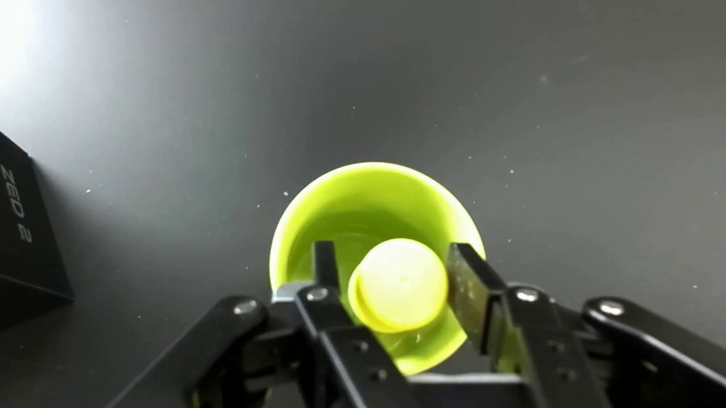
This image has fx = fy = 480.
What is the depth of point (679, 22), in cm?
33.8
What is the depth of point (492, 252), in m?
0.29
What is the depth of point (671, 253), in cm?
29.0
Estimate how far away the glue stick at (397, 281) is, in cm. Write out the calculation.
Physical span ≈ 3.1 cm
Edges: (397, 238), (397, 333)
Span in pixels = 333 - 238 = 95 px
Depth = focal length * physical span / span in pixels = 480 * 3.1 / 95 = 15.7 cm
